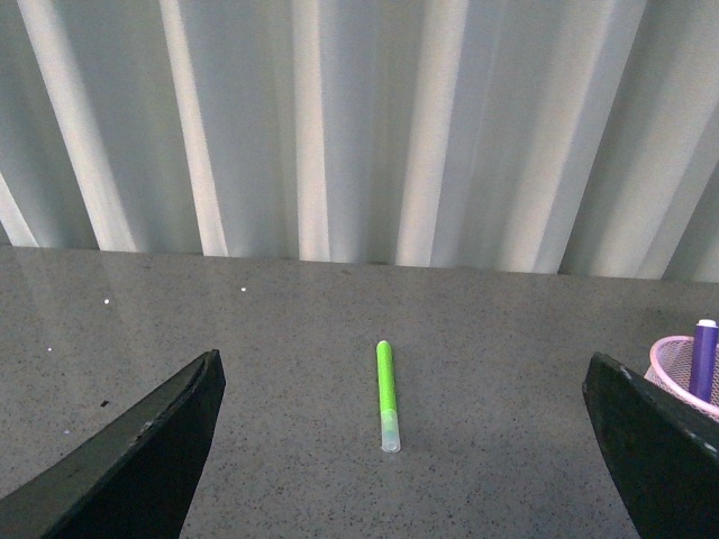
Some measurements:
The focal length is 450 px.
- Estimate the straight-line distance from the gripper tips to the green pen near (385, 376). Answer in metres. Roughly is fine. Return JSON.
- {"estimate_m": 0.36}
